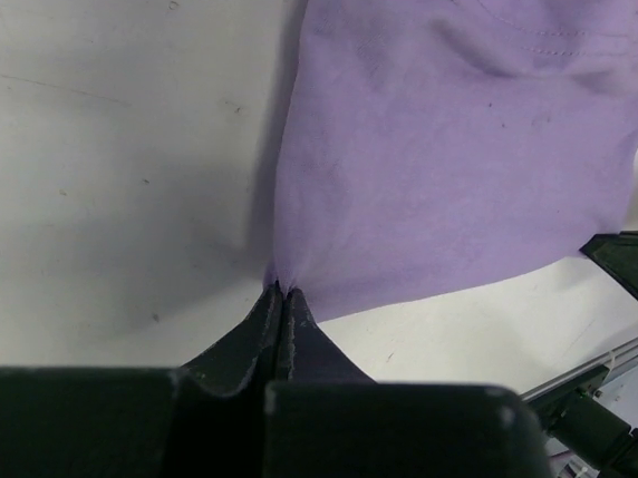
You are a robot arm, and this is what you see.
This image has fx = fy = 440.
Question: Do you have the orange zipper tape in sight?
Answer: No.

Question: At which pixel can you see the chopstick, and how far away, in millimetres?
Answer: No chopstick in view, so I can't say.

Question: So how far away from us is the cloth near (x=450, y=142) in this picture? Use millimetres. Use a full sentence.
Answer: The camera sees the cloth near (x=450, y=142) at a depth of 184 mm.

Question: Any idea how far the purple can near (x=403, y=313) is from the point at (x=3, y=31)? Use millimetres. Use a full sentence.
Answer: I can't answer that: there isn't a purple can in the photo.

